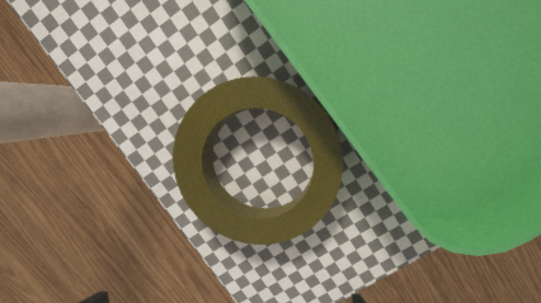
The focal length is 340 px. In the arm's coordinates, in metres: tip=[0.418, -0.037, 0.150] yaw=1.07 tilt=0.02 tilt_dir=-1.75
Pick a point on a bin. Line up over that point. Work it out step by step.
Bin: pixel (484, 28)
Going straight down, the gripper lands at: (262, 228)
Offset right in the image ≈ 0.148 m
Offset up in the image ≈ 0.135 m
Image right, in the arm's axes = (cos(yaw), sin(yaw)) = (cos(1.07), sin(1.07)) = (0.480, 0.877)
Image up, in the arm's axes = (-sin(yaw), cos(yaw)) = (-0.877, 0.480)
Move = offset right × image right + offset up × image up = 0.148 × (0.480, 0.877) + 0.135 × (-0.877, 0.480) = (-0.047, 0.195) m
New position = tip + move = (0.418, -0.037) + (-0.047, 0.195) = (0.371, 0.158) m
Distance to move = √((-0.047)² + 0.195²) = 0.201 m
Lined up before the move (within 0.02 m)? 0.201 ≥ 0.02, so no
